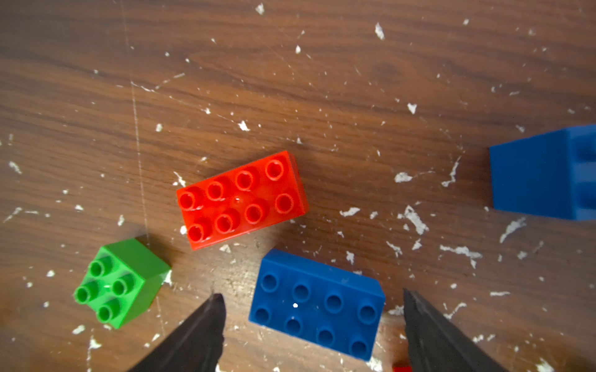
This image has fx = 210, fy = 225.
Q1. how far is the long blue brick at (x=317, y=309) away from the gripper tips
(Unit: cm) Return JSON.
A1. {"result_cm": 0.6}

